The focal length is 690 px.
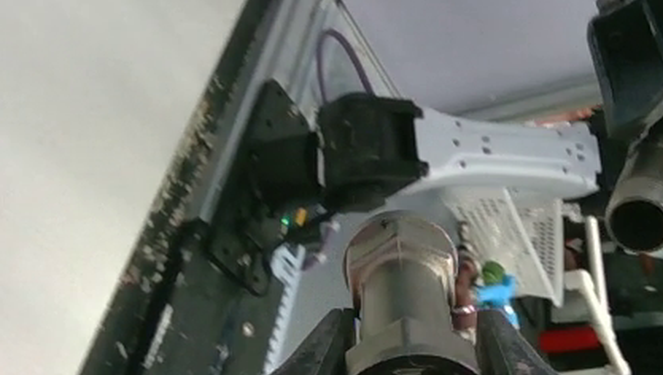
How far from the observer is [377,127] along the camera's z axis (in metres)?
0.527

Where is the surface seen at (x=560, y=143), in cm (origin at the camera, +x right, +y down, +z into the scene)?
(20.4, -3.9, 59.4)

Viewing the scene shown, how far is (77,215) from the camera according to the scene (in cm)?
44.9

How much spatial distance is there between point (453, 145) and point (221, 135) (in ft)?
0.631

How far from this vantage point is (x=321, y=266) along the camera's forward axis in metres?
0.675

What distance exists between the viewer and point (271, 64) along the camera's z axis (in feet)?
2.189

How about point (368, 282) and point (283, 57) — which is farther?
point (283, 57)

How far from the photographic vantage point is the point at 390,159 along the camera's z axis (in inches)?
20.62

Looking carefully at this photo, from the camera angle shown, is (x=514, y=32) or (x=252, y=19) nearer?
(x=252, y=19)

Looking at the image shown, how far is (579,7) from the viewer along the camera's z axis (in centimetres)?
77.7

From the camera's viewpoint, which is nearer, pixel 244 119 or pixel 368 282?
pixel 368 282

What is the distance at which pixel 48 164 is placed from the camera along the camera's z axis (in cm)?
43.9

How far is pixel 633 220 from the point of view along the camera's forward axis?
0.624 feet

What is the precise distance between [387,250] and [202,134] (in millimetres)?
453

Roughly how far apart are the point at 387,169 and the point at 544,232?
2.451 ft

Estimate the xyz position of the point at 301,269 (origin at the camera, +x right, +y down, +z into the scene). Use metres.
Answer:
(-0.026, 0.076, 0.641)

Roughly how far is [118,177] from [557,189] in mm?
364

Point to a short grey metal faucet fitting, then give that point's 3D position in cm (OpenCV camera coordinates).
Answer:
(415, 364), at (1.3, 2.8, 10.7)
